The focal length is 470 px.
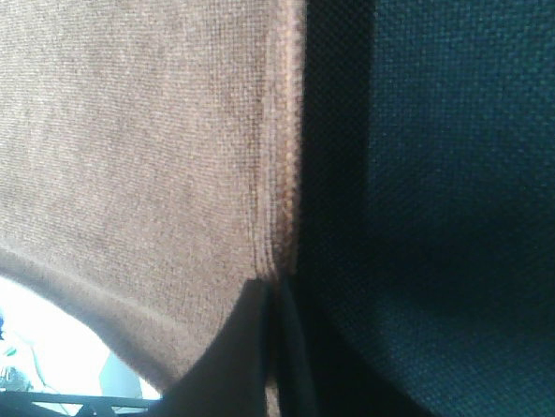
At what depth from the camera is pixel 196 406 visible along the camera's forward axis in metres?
0.067

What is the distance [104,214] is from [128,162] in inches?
0.87

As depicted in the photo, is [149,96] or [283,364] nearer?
[283,364]

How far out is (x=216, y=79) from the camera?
0.124 metres

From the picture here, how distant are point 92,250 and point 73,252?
0.035ft

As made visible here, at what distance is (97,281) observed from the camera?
16.9 centimetres

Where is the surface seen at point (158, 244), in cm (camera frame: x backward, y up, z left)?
(-14.9, -1.1, 3.8)

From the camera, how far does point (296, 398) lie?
75 mm

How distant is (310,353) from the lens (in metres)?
0.082

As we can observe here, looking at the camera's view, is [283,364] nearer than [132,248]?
Yes

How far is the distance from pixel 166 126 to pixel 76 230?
2.29 inches

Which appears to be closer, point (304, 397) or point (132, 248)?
point (304, 397)

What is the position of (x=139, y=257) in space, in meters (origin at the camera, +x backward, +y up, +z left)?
(-0.154, -0.016, 0.045)

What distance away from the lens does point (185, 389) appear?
0.235 ft

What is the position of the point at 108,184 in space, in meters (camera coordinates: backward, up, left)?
(-0.154, 0.008, 0.056)

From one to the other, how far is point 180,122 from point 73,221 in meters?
0.063

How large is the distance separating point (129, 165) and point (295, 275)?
0.065 meters

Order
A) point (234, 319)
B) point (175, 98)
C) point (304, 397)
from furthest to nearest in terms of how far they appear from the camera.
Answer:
1. point (175, 98)
2. point (234, 319)
3. point (304, 397)

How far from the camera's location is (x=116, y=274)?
16.2cm

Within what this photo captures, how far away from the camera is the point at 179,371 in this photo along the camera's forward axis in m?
0.156

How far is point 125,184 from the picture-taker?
0.150 metres

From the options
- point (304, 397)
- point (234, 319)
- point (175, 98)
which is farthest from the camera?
point (175, 98)
